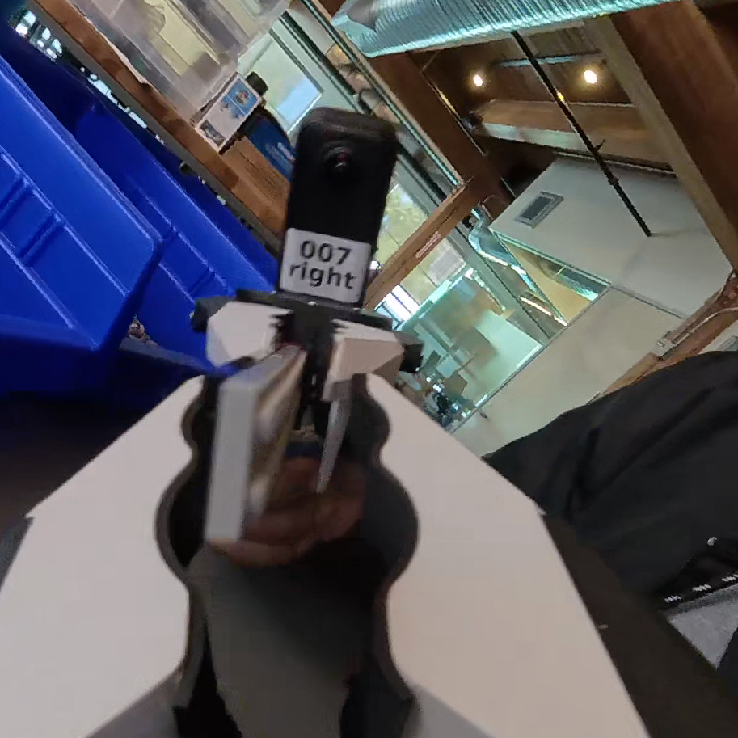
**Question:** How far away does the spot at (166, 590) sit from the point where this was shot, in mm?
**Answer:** 76mm

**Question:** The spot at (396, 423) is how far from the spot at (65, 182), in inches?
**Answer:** 9.3in

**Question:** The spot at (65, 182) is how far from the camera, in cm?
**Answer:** 28.5cm

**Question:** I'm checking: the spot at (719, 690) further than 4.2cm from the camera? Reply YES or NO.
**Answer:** YES

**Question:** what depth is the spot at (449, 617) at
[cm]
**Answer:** 7.7cm

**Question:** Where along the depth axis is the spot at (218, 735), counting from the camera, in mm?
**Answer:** 222mm

